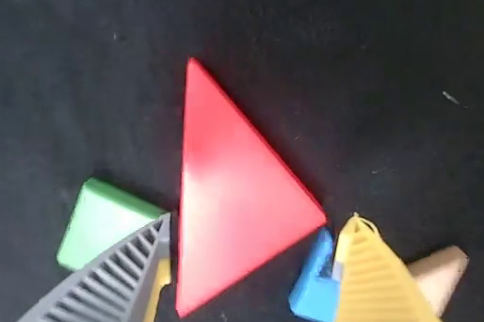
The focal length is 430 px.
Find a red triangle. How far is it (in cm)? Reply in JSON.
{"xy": [233, 181], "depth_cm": 14.2}
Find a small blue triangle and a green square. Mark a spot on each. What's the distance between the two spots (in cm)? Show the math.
Small blue triangle: at (314, 281), depth ≈ 15.3 cm
Green square: at (96, 223), depth ≈ 15.1 cm
Gap across the image ≈ 8.0 cm
Depth gap = 15.3 - 15.1 = 0.2 cm
Distance = √(gap across the image² + depth gap²) = √(8.0² + 0.2²) = 8.0 cm
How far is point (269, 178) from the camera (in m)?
0.140
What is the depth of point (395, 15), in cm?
12.4
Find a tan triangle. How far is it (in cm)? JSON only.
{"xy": [439, 269], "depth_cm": 14.8}
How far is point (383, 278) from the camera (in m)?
0.102
